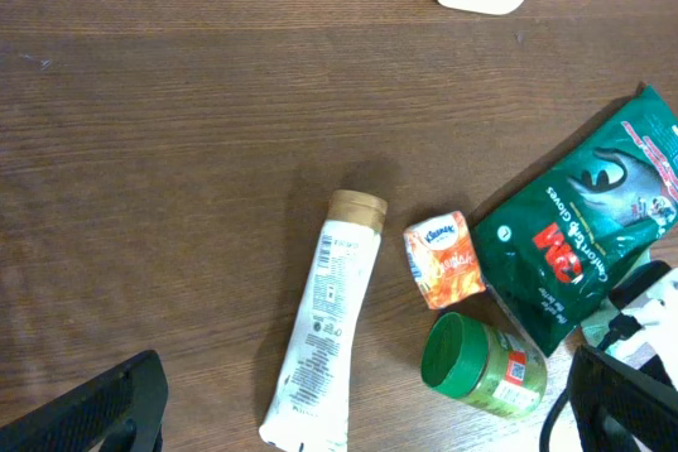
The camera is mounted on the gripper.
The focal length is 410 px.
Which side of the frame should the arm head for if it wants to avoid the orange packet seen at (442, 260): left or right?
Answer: left
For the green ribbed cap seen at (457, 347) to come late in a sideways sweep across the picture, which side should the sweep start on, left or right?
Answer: left
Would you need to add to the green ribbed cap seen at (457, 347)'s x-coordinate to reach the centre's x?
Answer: no
